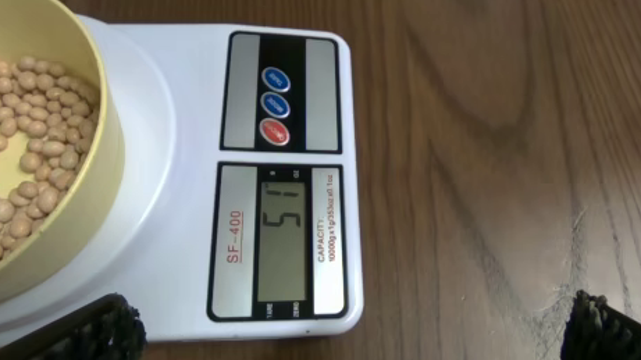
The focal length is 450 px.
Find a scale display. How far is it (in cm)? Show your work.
Pixel: (278, 249)
Edges: (276, 164), (276, 318)
Size in the image = 318 - 164 = 154 px
Real size ≈ 6.7 cm
Distance = focal length × real size / size in the image = 450 × 6.7 / 154 = 19.6 cm
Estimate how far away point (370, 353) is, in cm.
19.2
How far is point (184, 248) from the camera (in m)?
0.184
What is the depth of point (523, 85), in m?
0.256
